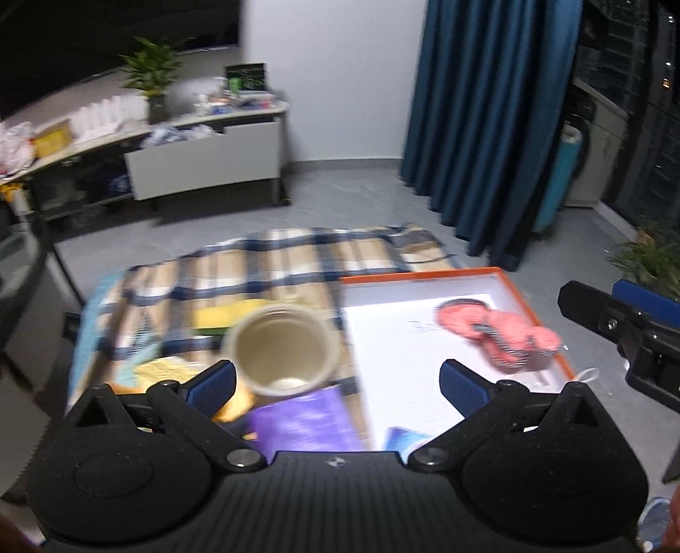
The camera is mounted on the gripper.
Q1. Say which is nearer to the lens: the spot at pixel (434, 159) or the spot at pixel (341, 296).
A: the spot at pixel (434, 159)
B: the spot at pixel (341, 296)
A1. B

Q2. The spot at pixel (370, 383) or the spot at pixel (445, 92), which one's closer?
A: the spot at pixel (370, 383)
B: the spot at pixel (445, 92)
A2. A

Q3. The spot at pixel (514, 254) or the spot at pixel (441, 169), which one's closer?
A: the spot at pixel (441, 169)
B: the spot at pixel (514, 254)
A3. B

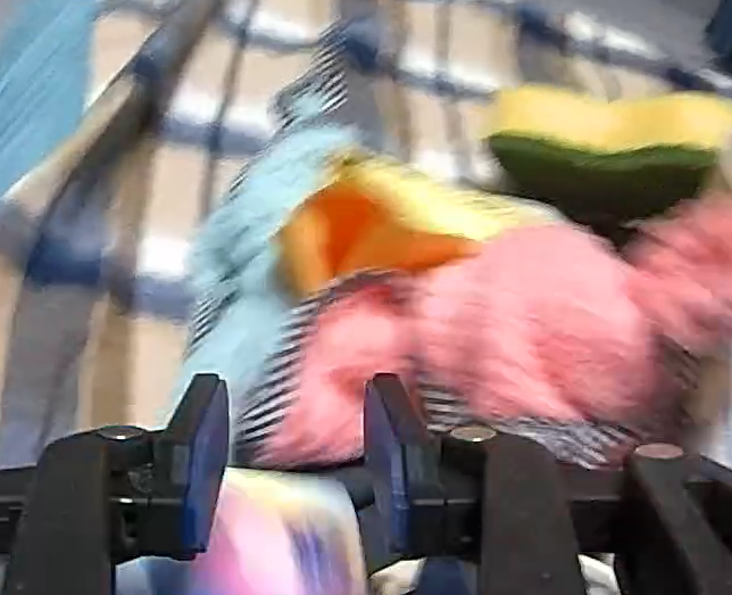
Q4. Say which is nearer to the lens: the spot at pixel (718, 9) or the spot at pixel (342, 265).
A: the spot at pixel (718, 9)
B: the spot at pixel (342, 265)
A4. B

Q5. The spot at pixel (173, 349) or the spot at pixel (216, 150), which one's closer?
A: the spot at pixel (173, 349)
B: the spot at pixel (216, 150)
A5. A

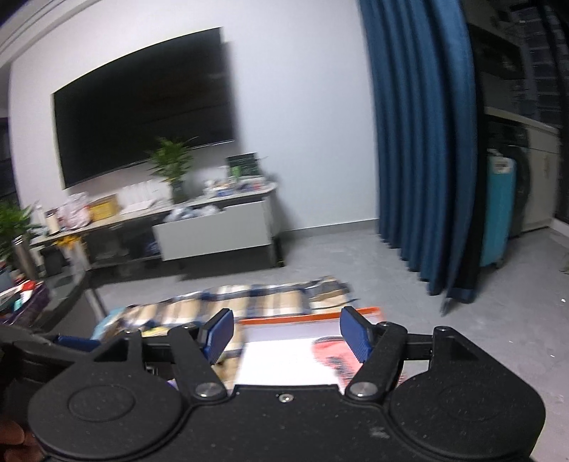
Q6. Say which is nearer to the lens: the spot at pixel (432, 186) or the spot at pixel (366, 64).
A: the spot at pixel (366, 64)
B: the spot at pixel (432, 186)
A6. B

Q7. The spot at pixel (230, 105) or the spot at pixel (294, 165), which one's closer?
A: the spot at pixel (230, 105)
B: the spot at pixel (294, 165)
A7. A

